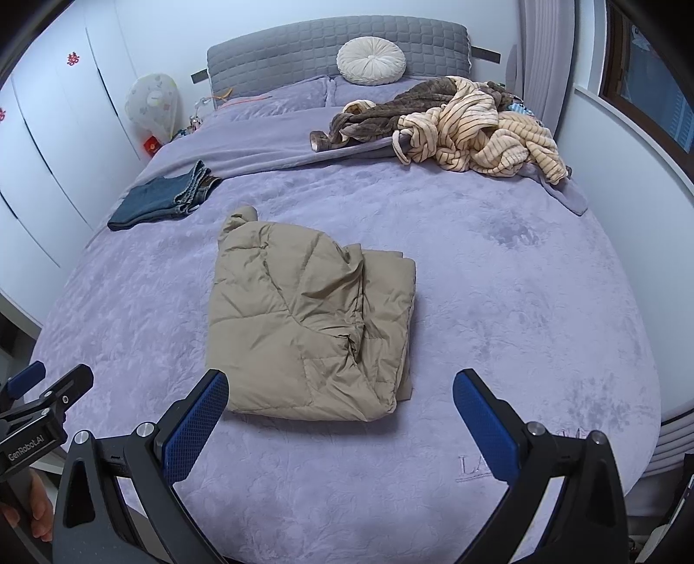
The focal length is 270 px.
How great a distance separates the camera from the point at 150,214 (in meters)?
0.612

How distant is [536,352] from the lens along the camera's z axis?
31.8 centimetres

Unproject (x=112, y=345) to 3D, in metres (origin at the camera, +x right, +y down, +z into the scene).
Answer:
(-0.476, 0.101, 0.411)

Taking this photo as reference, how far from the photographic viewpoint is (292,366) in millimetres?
292

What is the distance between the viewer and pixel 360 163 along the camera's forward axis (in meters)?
0.649

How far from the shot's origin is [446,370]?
33.7 centimetres

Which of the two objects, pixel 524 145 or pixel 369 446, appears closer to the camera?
pixel 369 446

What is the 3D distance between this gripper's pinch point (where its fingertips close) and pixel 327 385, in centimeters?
17.2

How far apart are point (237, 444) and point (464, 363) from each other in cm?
32.8

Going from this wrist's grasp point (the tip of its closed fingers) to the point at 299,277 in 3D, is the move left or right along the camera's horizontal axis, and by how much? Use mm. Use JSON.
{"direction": "left", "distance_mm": 50}

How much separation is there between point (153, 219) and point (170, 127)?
1.416m

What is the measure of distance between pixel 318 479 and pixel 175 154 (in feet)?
3.856

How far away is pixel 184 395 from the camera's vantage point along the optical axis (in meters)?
0.348

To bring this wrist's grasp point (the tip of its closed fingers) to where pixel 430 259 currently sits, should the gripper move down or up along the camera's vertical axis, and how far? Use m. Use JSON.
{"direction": "up", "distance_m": 0.101}

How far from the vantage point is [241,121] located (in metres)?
0.921

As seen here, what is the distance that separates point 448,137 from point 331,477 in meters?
0.715

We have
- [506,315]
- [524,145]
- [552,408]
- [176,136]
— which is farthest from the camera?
[176,136]

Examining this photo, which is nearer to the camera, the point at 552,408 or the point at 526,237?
the point at 552,408

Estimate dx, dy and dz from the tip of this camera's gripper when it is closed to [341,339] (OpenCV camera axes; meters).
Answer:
(0.001, 0.010, 0.174)

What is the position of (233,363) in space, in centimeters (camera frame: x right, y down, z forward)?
(-12.8, 8.0, 30.1)

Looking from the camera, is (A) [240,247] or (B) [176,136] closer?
(A) [240,247]

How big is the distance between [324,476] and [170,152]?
127.1 centimetres

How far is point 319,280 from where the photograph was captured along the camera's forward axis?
1.074ft

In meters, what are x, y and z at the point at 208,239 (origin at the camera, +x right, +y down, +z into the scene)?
(-0.286, -0.127, 0.530)

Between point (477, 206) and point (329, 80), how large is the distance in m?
1.156

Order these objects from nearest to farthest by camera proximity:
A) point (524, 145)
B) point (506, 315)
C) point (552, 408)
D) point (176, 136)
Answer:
point (552, 408), point (506, 315), point (524, 145), point (176, 136)

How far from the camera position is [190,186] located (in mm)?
628
